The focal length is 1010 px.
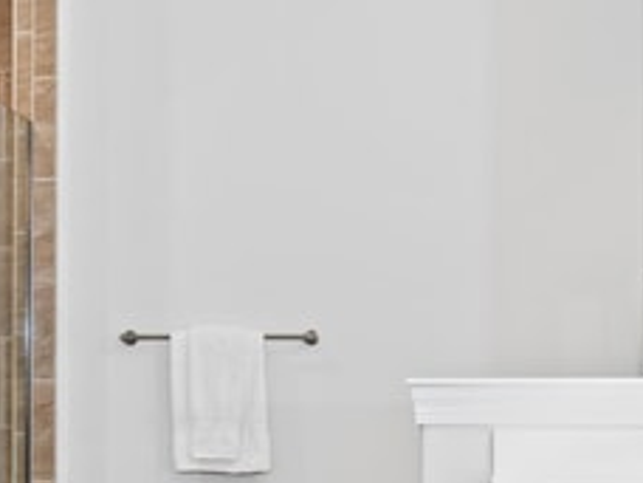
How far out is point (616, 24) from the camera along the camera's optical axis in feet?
9.66

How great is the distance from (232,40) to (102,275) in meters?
0.79

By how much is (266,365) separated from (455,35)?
1.11 meters

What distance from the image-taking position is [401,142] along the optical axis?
2975 millimetres

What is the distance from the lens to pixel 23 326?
2706 millimetres

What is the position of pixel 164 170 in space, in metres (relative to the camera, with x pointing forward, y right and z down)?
(3.04, -0.46, -0.20)

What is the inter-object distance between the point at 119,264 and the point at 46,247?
0.34 m

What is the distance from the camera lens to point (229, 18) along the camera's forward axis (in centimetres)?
307

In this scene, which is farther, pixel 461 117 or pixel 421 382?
pixel 461 117

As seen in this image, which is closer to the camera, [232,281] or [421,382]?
[421,382]

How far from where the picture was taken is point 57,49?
2790mm

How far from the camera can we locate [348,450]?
9.54 ft

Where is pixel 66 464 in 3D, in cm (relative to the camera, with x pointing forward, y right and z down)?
(268, -67, 59)

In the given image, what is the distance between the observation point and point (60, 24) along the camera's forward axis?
2801 mm

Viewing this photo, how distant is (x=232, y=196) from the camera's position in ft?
9.88

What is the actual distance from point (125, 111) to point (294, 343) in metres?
0.85

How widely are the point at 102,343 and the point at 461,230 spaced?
1.09 m

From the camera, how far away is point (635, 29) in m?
2.94

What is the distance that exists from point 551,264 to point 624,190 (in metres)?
0.30

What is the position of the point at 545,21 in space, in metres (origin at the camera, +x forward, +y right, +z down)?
(2.97, 0.66, -0.64)
